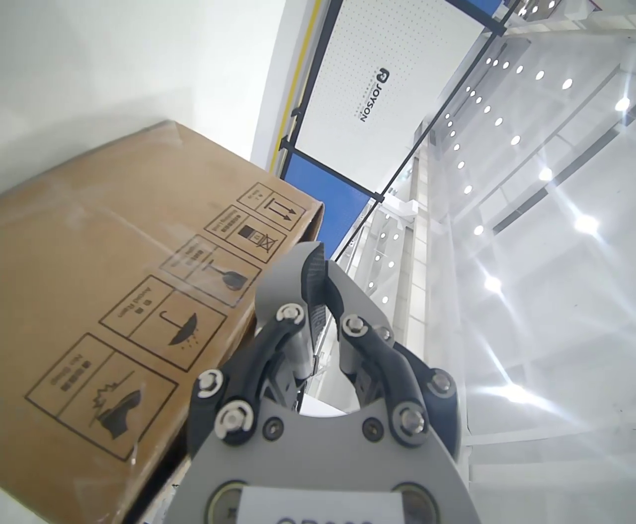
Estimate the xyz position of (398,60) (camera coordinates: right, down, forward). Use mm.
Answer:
(530, -1465, 1654)

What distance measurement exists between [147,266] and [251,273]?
0.187 feet

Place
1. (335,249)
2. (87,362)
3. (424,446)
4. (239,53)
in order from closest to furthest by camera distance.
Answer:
(424,446)
(87,362)
(239,53)
(335,249)

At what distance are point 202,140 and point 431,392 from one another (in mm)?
248

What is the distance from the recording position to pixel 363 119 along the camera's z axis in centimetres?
199.6

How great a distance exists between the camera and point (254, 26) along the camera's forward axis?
0.24 m

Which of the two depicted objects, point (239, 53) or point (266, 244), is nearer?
point (266, 244)

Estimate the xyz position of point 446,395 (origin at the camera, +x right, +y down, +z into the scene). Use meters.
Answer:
(0.035, 0.039, 0.068)

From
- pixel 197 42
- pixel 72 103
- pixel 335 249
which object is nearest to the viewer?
pixel 72 103

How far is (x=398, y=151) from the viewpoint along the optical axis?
82.16 inches

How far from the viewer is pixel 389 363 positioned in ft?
0.24

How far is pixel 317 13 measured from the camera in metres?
1.53

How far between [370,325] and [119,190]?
0.584 feet

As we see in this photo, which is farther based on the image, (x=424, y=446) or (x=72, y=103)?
(x=72, y=103)

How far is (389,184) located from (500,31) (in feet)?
4.33

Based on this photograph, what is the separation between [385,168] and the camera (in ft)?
7.28

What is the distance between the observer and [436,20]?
1439 mm

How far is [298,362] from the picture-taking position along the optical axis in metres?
0.09

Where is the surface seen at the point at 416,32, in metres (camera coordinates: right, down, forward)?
(0.618, -1.571, 1.512)

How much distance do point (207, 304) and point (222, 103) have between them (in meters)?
0.25

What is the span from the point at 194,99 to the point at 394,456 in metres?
0.30

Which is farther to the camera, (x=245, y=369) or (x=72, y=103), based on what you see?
(x=72, y=103)

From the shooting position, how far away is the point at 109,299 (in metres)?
0.11
